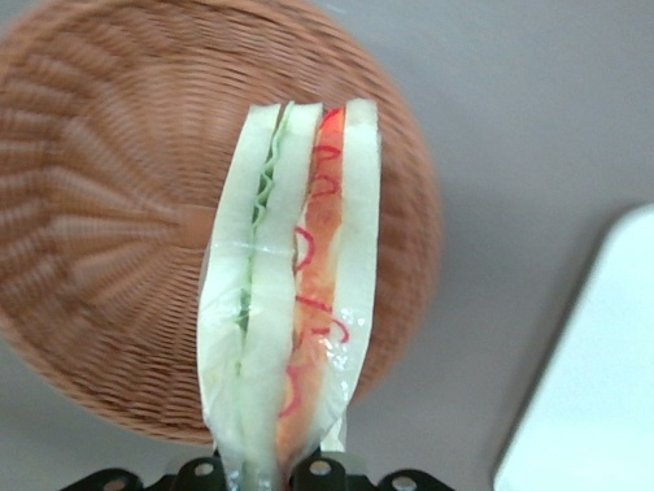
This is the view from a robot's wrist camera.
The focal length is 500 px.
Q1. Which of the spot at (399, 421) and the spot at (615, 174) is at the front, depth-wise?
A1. The spot at (615, 174), by the look of it.

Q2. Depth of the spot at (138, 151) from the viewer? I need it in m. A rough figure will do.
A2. It's about 0.32 m away.

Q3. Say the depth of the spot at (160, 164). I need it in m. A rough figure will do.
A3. Depth: 0.33 m.

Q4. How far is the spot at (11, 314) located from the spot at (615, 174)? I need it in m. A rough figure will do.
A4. 0.40 m

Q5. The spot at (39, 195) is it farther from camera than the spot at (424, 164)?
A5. Yes.

